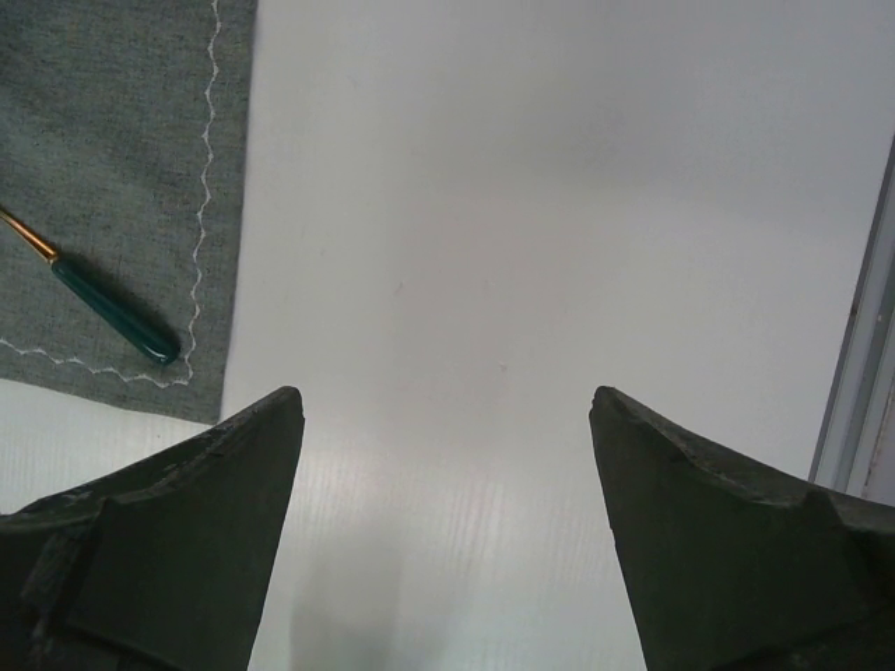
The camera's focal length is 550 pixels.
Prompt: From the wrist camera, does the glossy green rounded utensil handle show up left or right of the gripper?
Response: Left!

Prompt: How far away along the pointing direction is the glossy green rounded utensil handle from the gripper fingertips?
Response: 112 mm more.

